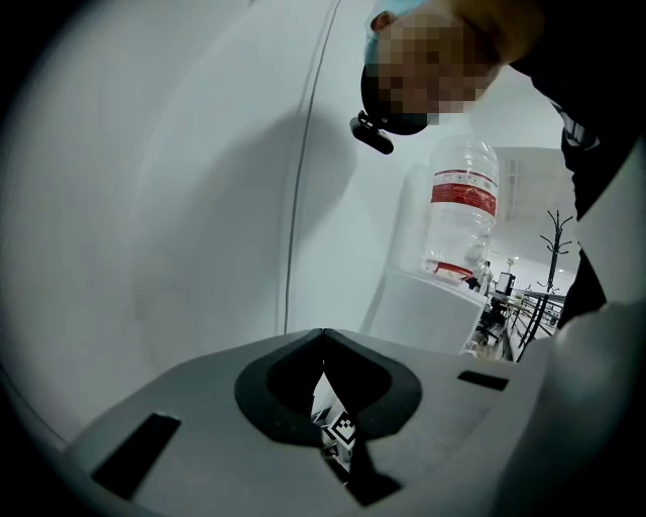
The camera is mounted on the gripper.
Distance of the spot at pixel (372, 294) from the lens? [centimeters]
44.8 cm, roughly.
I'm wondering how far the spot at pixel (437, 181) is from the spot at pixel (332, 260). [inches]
It's about 14.8 in.
